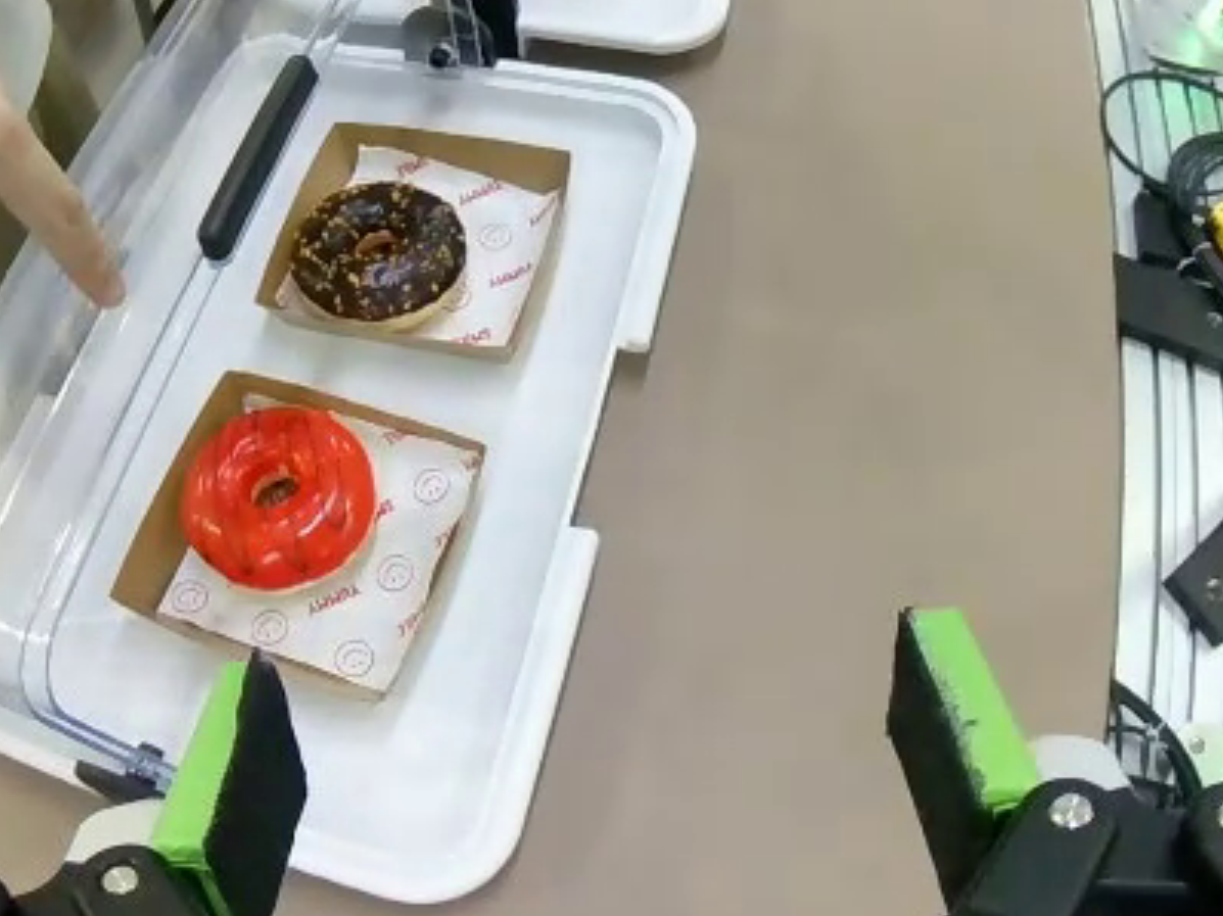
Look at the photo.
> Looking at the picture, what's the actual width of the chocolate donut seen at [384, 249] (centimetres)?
9.0 centimetres
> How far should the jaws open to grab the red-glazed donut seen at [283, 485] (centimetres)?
9.1 centimetres
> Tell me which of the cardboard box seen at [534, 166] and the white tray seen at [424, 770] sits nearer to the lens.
The white tray
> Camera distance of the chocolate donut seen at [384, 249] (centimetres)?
57.8 centimetres
